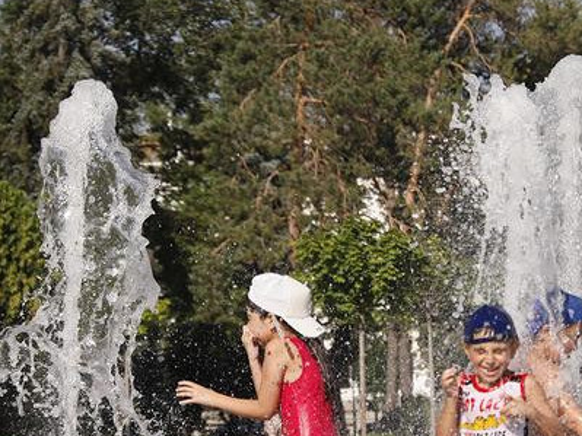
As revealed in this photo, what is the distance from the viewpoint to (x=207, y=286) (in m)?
55.3

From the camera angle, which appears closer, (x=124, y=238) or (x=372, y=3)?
(x=124, y=238)

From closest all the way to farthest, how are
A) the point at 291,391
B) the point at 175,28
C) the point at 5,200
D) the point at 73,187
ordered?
the point at 291,391
the point at 73,187
the point at 5,200
the point at 175,28

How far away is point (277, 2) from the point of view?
56.2 meters

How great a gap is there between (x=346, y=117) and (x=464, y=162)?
11.0ft

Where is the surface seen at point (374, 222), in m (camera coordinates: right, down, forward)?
(1.64, 0.09, 39.05)

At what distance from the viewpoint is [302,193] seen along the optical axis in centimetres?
5144

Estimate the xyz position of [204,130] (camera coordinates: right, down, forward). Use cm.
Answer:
(-240, -244, 5535)

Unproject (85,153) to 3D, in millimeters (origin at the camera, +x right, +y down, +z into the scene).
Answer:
(-1058, -330, 10220)

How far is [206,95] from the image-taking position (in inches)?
2532

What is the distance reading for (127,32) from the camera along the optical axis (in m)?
61.9

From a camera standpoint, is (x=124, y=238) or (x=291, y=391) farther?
(x=124, y=238)

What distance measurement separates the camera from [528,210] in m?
15.7

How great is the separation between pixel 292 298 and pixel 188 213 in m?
54.2

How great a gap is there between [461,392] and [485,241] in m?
18.5

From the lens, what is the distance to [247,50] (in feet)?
183

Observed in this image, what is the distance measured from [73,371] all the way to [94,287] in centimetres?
2389

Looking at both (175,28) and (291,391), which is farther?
(175,28)

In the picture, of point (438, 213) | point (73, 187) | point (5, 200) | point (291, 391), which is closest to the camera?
point (291, 391)

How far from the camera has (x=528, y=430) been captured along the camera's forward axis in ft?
27.2

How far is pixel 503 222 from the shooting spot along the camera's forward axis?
73.7 feet

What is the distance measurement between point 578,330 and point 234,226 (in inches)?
1781

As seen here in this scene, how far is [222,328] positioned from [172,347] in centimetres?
168
